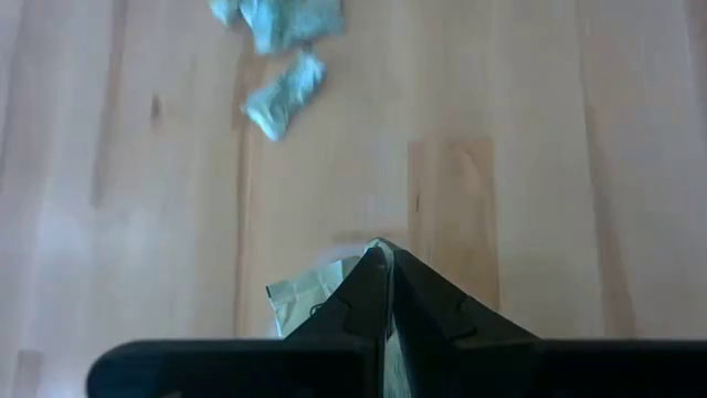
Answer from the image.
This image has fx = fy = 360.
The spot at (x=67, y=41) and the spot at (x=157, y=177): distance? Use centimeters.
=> 14.8 cm
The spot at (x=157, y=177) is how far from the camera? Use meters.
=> 0.232 m
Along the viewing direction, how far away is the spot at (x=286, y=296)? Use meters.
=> 0.191 m
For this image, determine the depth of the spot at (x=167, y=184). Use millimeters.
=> 229 mm
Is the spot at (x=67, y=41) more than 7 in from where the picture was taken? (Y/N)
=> Y
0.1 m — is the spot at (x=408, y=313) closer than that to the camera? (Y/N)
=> Y
